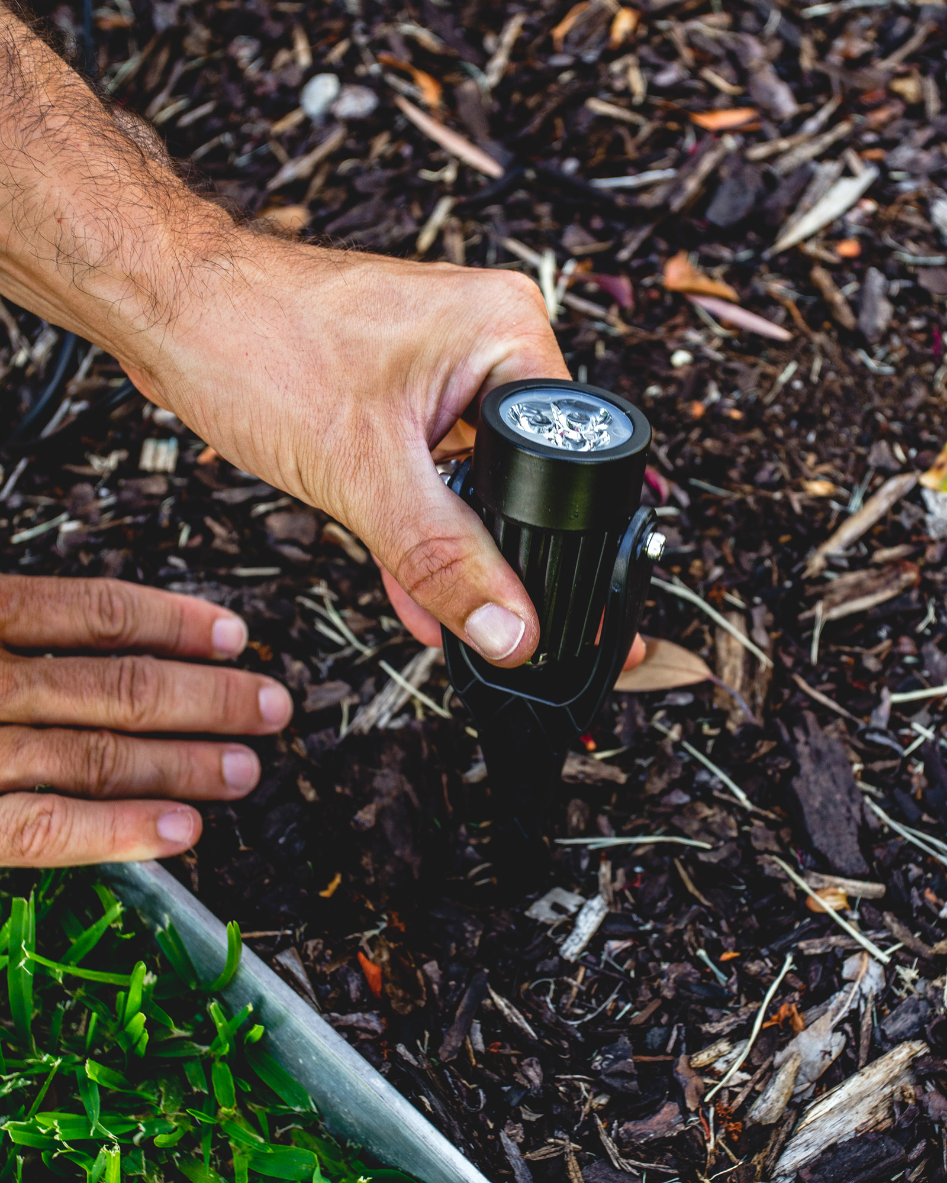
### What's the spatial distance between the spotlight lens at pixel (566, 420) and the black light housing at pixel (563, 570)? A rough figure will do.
2 in

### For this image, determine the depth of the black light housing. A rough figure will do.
17 in

